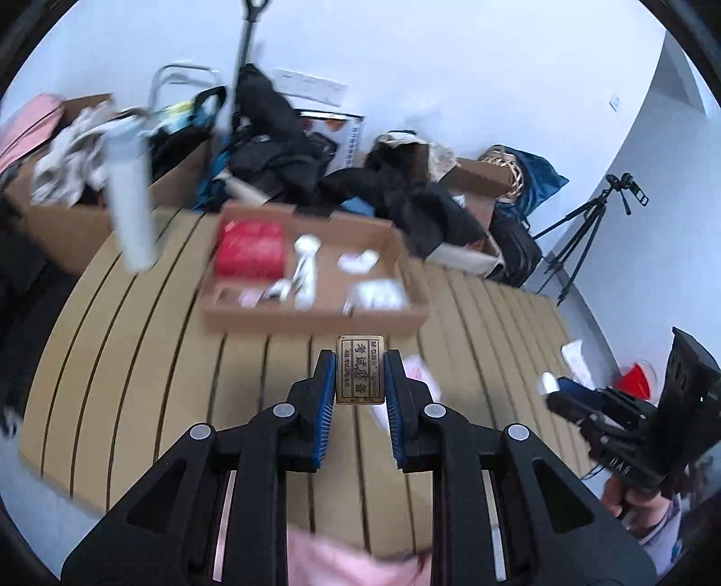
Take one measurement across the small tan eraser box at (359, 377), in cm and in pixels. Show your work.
Actual span ≈ 3.0 cm
Opposite edges: (359, 336), (359, 404)
Apparent span = 404 - 336 = 68 px
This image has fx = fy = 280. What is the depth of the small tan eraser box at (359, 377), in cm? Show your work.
Distance from the camera = focal length · actual span / apparent span = 280 · 3.0 / 68 = 12.4 cm
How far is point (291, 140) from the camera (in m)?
0.665
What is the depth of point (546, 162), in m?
0.811
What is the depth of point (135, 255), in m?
0.310
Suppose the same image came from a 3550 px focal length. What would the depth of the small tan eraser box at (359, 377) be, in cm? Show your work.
Distance from the camera = focal length · actual span / apparent span = 3550 · 3.0 / 68 = 156.6 cm
